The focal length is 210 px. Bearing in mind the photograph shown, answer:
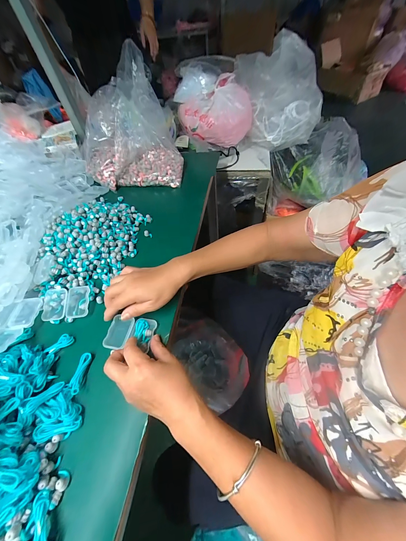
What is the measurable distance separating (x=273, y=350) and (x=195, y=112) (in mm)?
733

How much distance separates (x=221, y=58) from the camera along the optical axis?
2.685ft

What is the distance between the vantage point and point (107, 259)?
435 millimetres

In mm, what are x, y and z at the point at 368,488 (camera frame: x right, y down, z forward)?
(160, 211, 200)

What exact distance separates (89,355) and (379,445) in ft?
1.182

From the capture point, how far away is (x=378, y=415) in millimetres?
187

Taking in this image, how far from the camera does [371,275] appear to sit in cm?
22.4

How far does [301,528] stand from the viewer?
0.189 metres

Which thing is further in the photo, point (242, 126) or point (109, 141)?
point (242, 126)

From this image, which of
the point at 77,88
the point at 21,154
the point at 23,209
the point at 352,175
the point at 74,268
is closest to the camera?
the point at 74,268

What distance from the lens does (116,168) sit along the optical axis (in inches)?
22.82

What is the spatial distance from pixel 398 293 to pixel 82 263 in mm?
478

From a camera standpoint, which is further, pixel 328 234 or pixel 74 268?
pixel 74 268

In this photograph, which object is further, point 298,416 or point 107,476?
point 298,416

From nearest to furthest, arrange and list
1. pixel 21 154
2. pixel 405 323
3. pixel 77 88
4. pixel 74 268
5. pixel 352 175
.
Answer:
1. pixel 405 323
2. pixel 74 268
3. pixel 21 154
4. pixel 77 88
5. pixel 352 175

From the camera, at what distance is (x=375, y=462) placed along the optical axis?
7.28 inches

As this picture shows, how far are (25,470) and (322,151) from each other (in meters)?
1.026

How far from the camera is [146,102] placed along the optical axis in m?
0.535

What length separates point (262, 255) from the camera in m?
0.376

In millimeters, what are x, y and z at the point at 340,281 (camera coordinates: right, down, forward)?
(173, 15, 262)

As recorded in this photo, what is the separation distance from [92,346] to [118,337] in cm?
4.8

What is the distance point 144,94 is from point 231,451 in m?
0.719

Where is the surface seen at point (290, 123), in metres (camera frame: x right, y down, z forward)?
(0.302, -0.505, 0.718)
